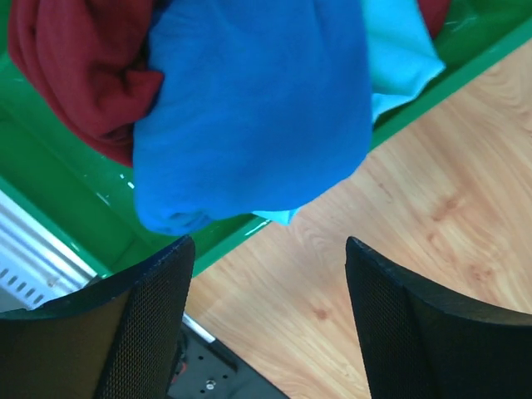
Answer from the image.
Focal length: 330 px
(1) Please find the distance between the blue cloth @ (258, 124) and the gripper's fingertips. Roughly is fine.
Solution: Distance is 7 centimeters.
